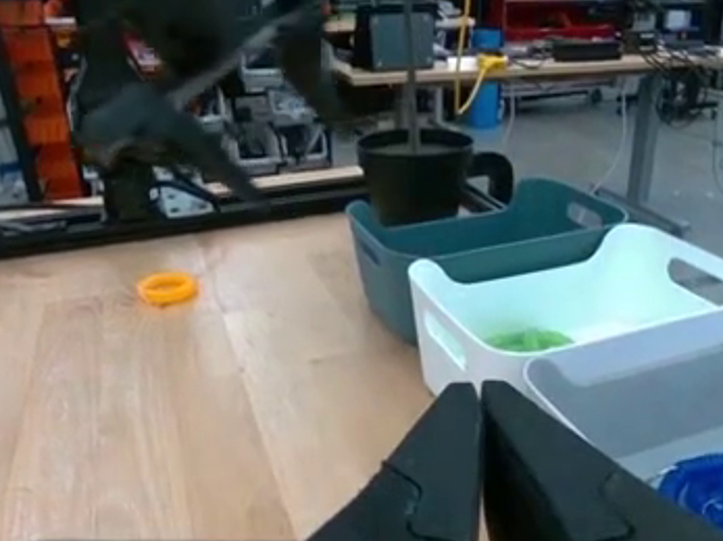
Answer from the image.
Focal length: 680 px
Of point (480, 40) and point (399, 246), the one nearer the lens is point (399, 246).
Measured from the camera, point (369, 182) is 67.4cm away.
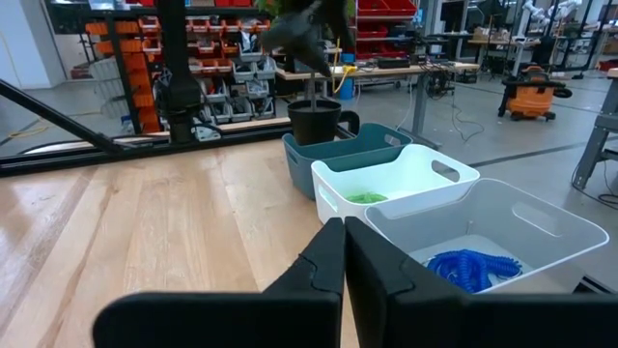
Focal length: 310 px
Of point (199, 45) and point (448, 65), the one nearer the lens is point (199, 45).
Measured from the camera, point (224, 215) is 46.9cm away.
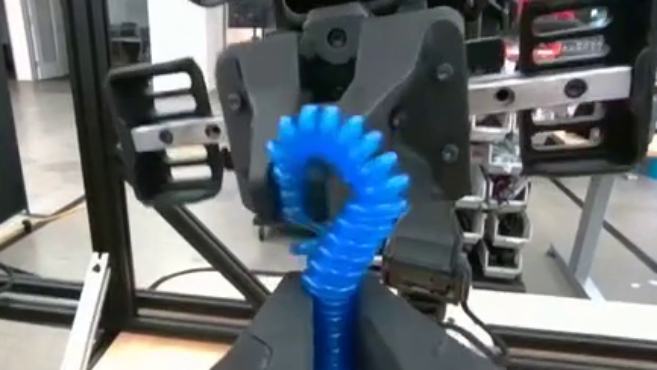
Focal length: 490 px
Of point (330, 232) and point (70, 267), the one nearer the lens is point (330, 232).
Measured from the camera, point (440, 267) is 51.1cm away.
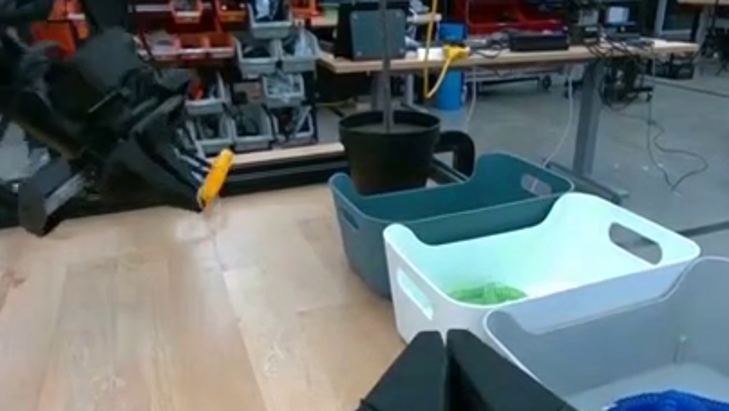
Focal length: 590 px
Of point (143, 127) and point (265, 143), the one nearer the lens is point (143, 127).
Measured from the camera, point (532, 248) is 49.4cm away.
